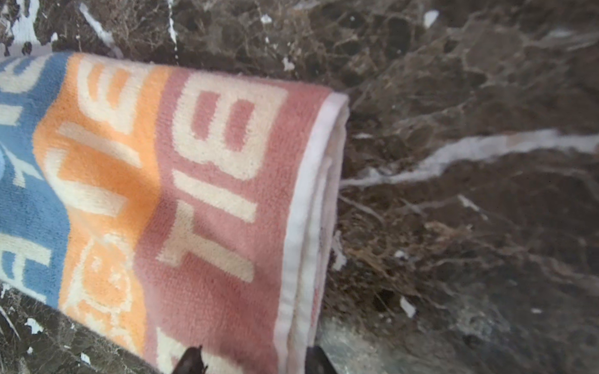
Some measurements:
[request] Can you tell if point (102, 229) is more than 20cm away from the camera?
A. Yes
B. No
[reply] B
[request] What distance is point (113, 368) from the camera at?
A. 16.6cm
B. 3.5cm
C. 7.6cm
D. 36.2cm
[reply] A
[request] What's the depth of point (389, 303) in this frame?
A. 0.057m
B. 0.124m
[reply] B
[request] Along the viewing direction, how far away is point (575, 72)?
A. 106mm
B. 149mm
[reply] A
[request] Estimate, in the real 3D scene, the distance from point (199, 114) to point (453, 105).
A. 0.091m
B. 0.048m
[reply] A
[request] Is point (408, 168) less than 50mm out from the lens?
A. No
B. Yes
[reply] A
